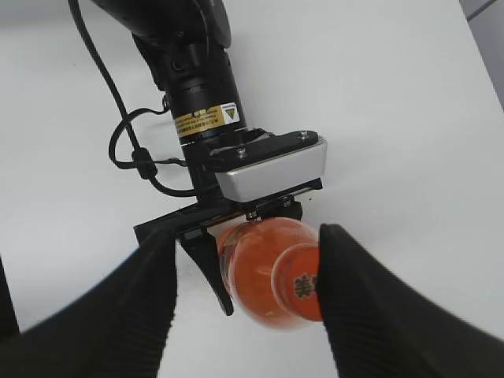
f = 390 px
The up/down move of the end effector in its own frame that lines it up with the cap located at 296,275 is 0.9 inches down.
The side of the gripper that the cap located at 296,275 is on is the right.
